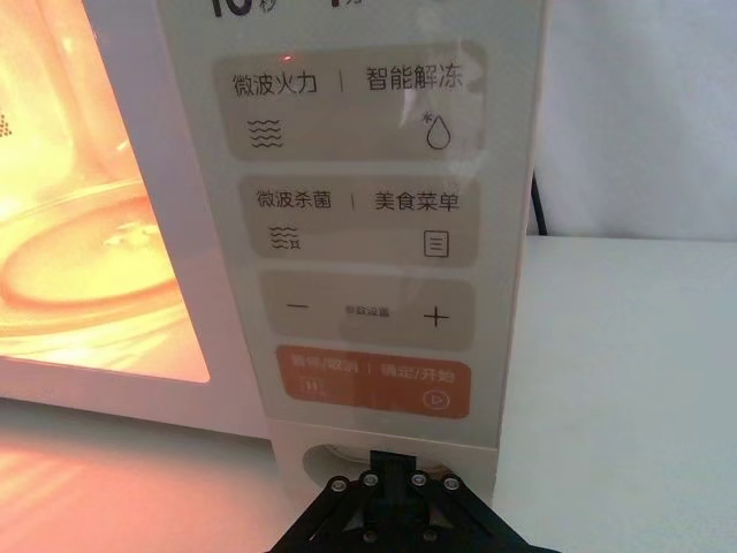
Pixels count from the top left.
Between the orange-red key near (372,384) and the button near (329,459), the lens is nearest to the orange-red key.
